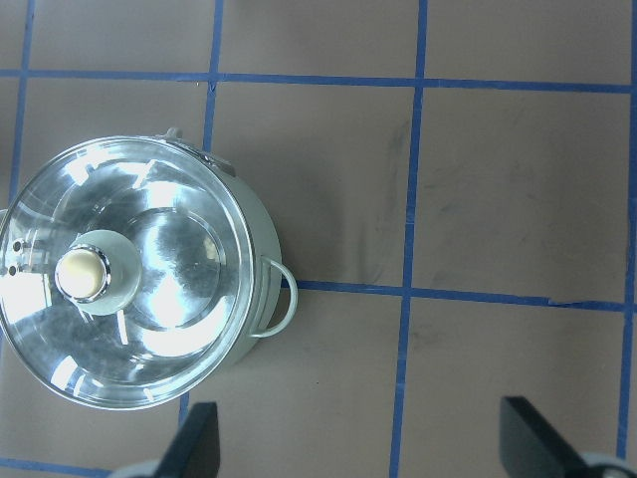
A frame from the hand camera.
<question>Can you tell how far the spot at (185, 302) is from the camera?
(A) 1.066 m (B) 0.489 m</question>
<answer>(B)</answer>
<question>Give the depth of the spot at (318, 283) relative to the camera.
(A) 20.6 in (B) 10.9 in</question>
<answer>(A)</answer>
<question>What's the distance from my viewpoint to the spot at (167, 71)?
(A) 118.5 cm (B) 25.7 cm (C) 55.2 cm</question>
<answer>(C)</answer>
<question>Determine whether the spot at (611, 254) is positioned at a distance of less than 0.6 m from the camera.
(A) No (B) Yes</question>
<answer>(B)</answer>
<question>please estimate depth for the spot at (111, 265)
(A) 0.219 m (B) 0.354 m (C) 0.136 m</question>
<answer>(B)</answer>
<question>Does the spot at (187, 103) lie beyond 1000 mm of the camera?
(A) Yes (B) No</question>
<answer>(B)</answer>
